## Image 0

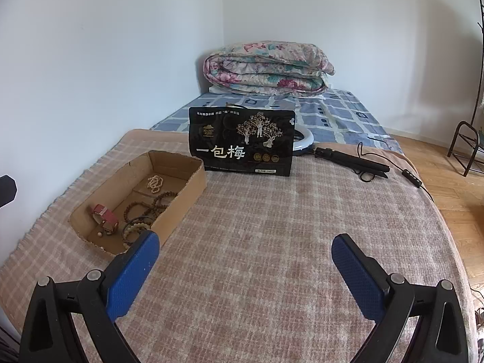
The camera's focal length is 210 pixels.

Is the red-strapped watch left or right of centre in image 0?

left

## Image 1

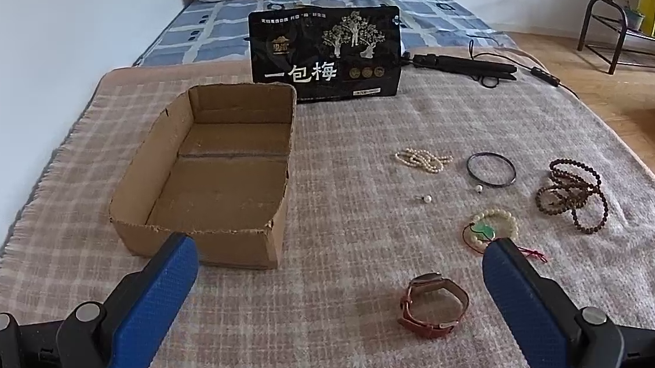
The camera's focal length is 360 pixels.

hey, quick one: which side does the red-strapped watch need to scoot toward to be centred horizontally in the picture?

left

